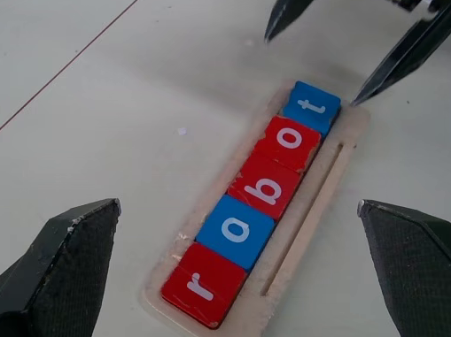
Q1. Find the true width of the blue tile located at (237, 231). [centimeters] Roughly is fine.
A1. 3 cm

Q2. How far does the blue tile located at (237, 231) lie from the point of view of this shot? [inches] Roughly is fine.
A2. 7 in

